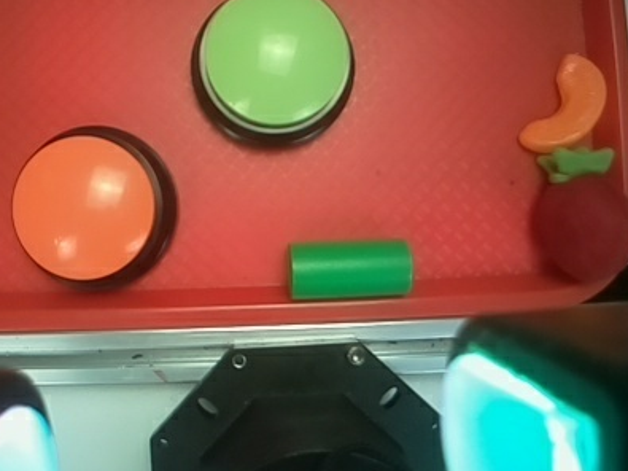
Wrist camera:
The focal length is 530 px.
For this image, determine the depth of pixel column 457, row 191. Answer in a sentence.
Its depth is about 29.6 cm.

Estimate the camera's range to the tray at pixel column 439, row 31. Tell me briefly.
29.5 cm or so.

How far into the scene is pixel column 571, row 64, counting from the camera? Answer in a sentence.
The depth is 30.0 cm.

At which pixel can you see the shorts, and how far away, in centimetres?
This photo doesn't show any shorts.

